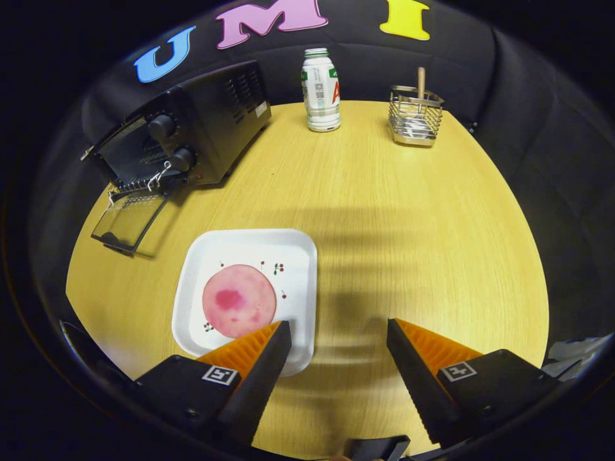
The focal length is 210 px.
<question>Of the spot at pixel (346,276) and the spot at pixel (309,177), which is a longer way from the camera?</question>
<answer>The spot at pixel (309,177)</answer>
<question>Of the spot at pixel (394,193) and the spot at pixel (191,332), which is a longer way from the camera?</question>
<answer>The spot at pixel (394,193)</answer>
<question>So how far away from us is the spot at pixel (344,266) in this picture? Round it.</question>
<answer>20 cm</answer>
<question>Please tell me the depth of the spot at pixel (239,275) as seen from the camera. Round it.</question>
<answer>21 cm</answer>
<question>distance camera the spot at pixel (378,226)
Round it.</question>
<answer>22 cm</answer>
